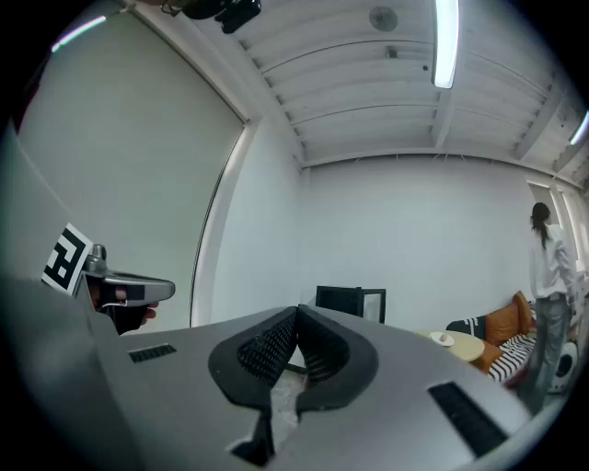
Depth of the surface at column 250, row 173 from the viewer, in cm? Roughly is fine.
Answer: approximately 107 centimetres
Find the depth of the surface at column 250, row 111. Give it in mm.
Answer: approximately 1119 millimetres
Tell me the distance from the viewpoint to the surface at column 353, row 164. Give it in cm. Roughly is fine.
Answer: approximately 182 centimetres
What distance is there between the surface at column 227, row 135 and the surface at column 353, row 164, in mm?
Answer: approximately 1678 millimetres
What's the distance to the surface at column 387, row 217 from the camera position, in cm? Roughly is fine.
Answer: approximately 145 centimetres
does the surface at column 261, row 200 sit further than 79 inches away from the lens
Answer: no
